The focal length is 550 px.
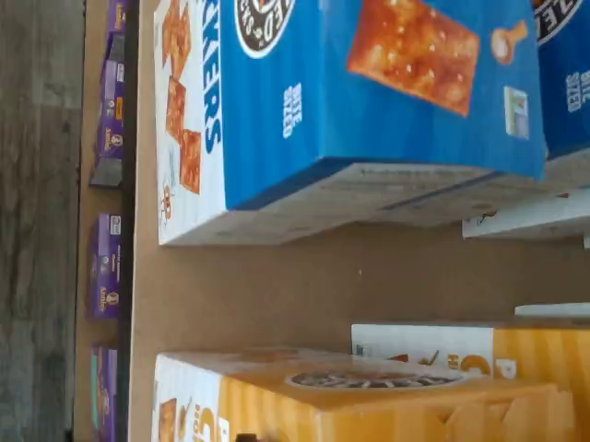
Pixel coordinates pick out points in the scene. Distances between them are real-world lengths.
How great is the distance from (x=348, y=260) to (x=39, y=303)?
751 millimetres

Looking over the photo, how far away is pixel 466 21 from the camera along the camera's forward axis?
0.14 meters

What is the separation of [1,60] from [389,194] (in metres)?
1.00

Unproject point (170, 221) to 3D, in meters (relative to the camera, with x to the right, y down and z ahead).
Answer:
(-0.069, -0.005, 0.290)

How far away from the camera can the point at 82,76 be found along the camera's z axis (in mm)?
1008

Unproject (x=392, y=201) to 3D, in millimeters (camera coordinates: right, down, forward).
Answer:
(33, -11, 203)

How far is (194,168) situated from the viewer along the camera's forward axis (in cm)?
24.1

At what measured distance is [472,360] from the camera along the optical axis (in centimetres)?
25.3

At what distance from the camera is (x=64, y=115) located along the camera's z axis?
1.00 meters

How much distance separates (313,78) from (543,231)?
0.30 m

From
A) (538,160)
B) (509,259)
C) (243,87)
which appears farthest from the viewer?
(509,259)

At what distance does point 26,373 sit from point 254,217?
2.809 feet

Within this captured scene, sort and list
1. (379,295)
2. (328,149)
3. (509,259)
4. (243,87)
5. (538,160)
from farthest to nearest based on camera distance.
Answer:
(509,259)
(379,295)
(243,87)
(538,160)
(328,149)

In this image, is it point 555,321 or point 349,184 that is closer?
point 349,184

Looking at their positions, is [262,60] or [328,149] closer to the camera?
[328,149]

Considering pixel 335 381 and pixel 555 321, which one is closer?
pixel 335 381

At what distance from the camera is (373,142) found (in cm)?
13.1

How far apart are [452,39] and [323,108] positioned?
1.57 inches

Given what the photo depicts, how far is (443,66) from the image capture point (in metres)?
0.14

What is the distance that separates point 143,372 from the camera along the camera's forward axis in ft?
1.00

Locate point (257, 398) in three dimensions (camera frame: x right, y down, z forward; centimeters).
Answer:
(-1.3, 4.6, 15.4)

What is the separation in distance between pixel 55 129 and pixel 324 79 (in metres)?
0.98

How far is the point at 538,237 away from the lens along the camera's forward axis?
41.7 centimetres
